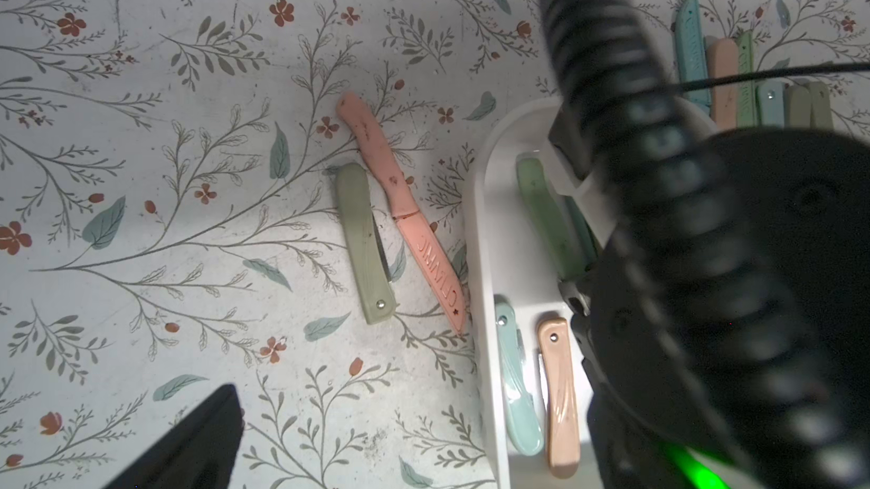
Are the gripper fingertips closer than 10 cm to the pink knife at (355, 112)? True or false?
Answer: false
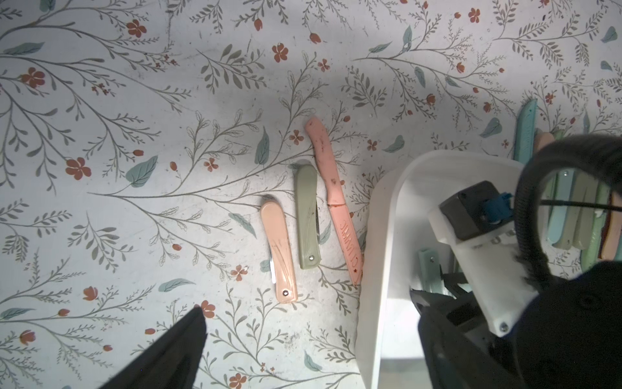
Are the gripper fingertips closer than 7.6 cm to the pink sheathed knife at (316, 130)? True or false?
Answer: false
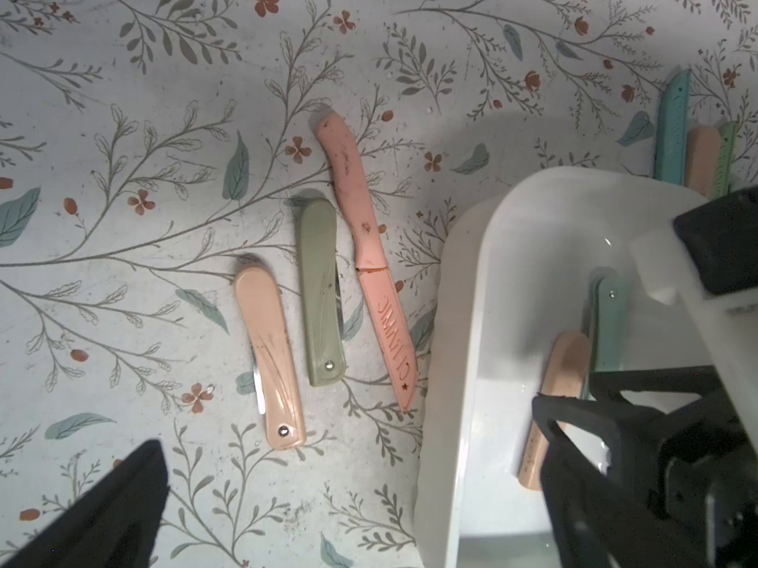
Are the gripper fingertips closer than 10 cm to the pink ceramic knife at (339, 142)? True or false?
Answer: false
